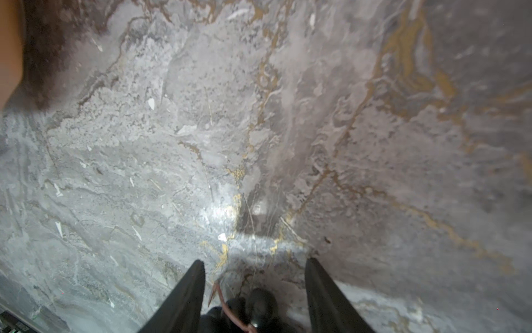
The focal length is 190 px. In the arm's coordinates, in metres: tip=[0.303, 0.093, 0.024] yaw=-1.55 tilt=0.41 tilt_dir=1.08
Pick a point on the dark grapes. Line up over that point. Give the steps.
Dark grapes: at (261, 301)
Going straight down, the gripper lands at: (266, 249)
Error right in the picture ~ 0.003 m
Error up in the picture ~ -0.017 m
Picture right, in the arm's axes = (cos(yaw), sin(yaw)) = (cos(-1.55), sin(-1.55)) = (0.021, -1.000)
Picture up, in the arm's axes = (-sin(yaw), cos(yaw)) = (1.000, 0.021)
Move = error right * picture right + error up * picture up = 0.003 * (0.021, -1.000) + (-0.017) * (1.000, 0.021) = (-0.017, -0.003) m
Target = tip + move = (0.303, 0.093) + (-0.017, -0.003) = (0.286, 0.090) m
Distance to move = sqrt((-0.017)**2 + (-0.003)**2) = 0.017 m
Already lined up (within 0.02 m)? 0.017 < 0.02, so yes
